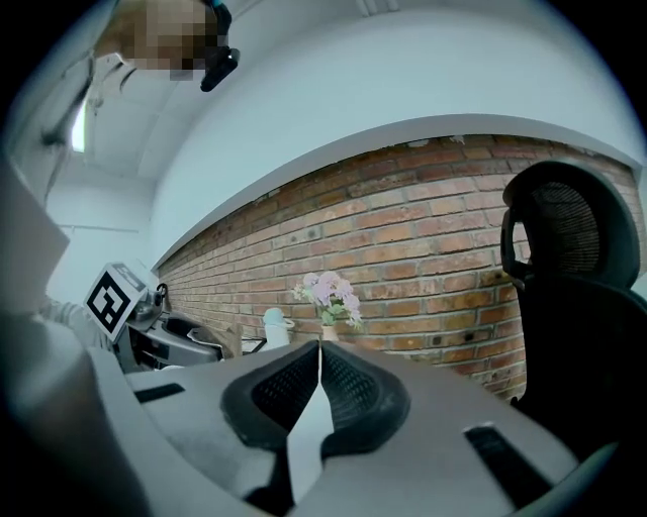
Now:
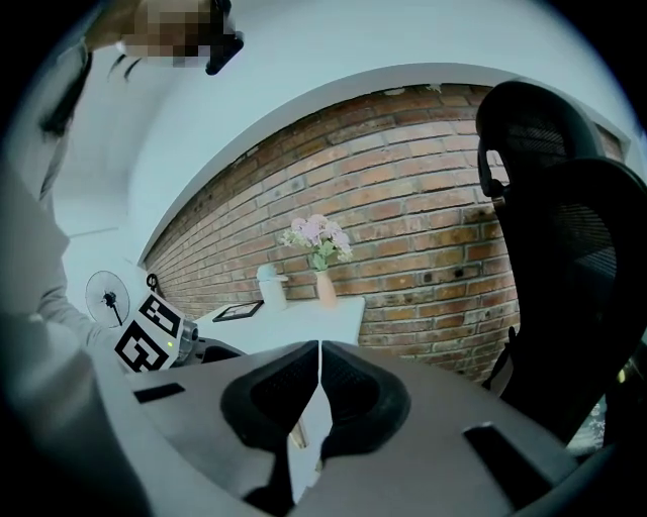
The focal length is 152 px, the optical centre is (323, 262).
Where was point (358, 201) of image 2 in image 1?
[372, 258]
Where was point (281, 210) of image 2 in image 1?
[295, 256]
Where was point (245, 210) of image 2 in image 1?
[260, 249]
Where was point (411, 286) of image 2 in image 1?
[419, 347]
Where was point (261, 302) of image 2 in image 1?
[264, 341]
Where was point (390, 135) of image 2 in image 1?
[411, 192]
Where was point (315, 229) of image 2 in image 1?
[326, 289]
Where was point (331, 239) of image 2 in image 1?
[341, 302]
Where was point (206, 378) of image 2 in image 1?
on the gripper
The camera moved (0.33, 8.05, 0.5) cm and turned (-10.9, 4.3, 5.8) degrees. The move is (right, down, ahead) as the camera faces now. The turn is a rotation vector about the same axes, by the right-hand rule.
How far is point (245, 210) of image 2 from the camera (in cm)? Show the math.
Match in image 1: (260, 249)
Lens distortion: too large to triangulate
Depth by eye ~ 62.8 cm
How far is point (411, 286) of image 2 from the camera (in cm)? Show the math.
Match in image 1: (419, 347)
Lens distortion: too large to triangulate
Depth by eye ~ 46.0 cm
